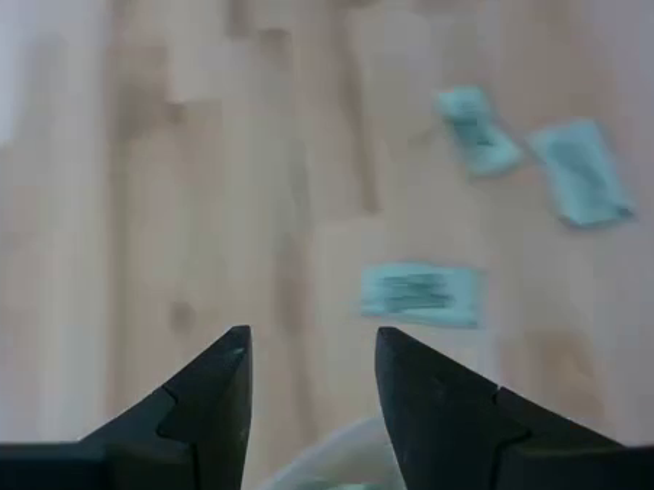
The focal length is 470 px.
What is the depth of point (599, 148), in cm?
25.4
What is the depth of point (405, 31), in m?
0.307
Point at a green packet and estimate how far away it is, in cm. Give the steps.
Location: (492, 154)
Endpoints: (455, 141), (495, 121)
Size in pixels = sqrt((495 - 455)^2 + (141 - 121)^2) = 45 px
Actual size ≈ 2.7 cm
Distance from the camera = focal length * actual size / size in pixels = 470 * 2.7 / 45 = 28.2 cm
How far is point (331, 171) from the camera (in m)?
0.289
